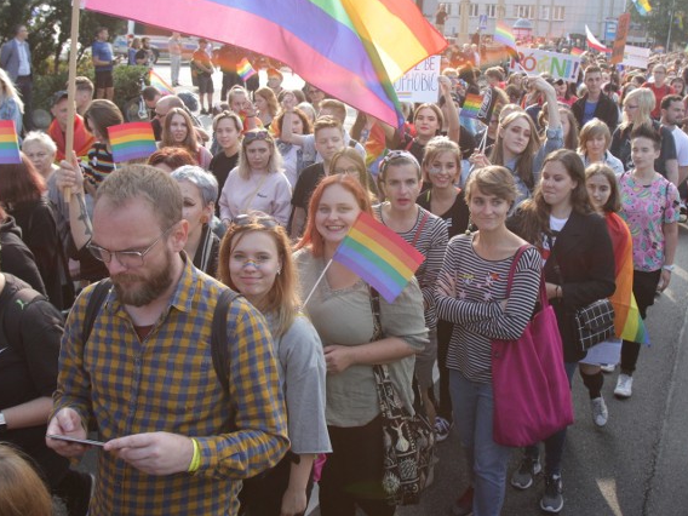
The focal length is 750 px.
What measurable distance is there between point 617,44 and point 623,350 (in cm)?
1473

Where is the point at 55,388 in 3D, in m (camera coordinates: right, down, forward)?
(-1.11, 0.50, 2.94)

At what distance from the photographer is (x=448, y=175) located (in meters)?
4.94

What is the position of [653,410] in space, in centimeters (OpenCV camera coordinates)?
(222, 109, 535)

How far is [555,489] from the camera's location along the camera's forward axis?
4.09 metres

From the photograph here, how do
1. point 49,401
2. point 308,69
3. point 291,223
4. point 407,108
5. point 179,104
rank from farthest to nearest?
point 407,108 > point 179,104 > point 291,223 > point 308,69 > point 49,401

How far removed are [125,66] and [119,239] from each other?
18343mm

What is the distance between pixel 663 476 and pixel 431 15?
1627 centimetres

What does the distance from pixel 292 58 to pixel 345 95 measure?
1.00 feet

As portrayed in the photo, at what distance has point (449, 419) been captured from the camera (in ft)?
16.6

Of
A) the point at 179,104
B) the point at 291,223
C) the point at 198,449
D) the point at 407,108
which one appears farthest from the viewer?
the point at 407,108

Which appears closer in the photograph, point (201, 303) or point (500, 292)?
point (201, 303)

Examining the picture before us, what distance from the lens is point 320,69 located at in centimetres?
360

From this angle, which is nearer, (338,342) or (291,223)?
(338,342)

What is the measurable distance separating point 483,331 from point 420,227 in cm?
92

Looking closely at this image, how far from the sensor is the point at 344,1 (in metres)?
3.84

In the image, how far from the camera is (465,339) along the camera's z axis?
3.72 m

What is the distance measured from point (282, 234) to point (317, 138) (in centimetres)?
341

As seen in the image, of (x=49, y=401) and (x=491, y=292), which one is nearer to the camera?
(x=49, y=401)

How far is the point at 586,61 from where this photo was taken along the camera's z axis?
16.9m

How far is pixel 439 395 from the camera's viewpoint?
17.7 ft

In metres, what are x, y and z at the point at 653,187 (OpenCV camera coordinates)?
(2.38, -0.55, 5.70)

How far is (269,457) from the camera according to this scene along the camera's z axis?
2.15 m
